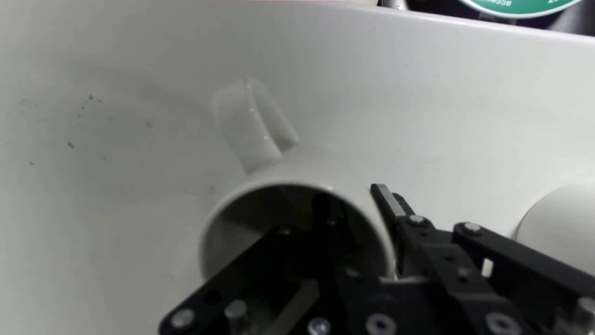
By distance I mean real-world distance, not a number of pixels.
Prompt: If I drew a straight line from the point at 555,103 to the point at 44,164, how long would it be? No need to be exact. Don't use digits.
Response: Three hundred thirty-eight millimetres.

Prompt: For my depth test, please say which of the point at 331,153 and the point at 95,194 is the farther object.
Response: The point at 95,194.

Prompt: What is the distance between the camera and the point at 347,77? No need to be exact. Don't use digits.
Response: One hundred eighty-nine millimetres.

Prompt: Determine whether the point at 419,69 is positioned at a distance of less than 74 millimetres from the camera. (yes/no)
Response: No.

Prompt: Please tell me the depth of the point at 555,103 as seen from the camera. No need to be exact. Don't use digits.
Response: One hundred seventy-six millimetres.

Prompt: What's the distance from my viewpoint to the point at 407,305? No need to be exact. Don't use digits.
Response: Eighty millimetres.

